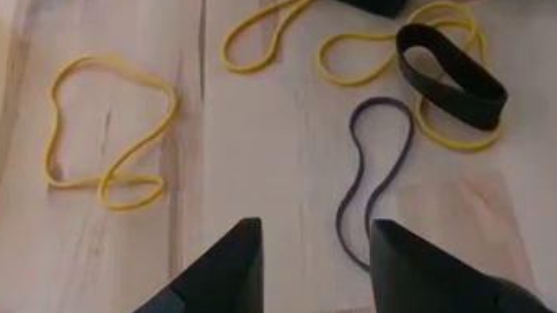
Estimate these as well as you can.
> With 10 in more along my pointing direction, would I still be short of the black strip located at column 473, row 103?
no
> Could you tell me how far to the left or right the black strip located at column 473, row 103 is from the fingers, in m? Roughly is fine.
right: 0.07 m
